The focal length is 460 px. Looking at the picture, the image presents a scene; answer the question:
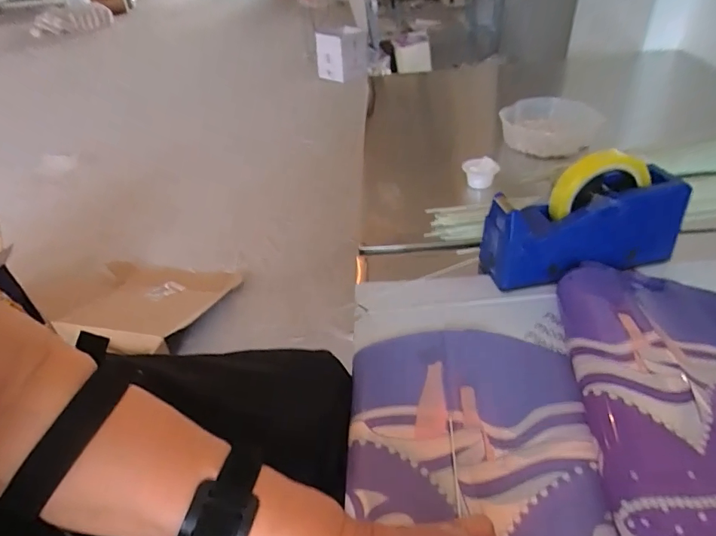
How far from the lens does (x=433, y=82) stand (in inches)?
47.30

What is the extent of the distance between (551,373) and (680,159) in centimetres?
42.3

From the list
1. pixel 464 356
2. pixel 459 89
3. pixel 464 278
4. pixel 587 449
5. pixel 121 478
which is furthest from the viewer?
pixel 459 89

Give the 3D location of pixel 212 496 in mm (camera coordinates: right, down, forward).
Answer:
(-79, 124, 248)

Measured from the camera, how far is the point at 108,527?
0.811ft

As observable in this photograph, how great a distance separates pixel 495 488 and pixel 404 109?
3.865 ft

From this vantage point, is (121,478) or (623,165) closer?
(121,478)

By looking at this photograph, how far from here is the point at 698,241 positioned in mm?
543

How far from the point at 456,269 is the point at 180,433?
371 mm

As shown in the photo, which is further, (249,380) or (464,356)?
(464,356)

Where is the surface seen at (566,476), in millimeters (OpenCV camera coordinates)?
(157, 158, 344)

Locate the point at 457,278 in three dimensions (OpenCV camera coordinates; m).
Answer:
(0.117, 0.012, 0.536)

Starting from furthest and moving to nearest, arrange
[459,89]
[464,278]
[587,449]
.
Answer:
1. [459,89]
2. [464,278]
3. [587,449]

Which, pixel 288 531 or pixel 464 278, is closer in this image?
pixel 288 531

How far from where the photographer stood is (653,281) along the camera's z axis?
0.494m

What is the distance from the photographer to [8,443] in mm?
226

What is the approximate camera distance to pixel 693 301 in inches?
18.57

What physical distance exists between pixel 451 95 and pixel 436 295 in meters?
0.927

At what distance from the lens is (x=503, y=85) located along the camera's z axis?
130.3cm

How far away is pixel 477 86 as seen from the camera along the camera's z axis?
1.255m

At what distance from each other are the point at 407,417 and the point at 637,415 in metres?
0.176

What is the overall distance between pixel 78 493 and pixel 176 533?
0.181ft

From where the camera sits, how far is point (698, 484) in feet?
0.988
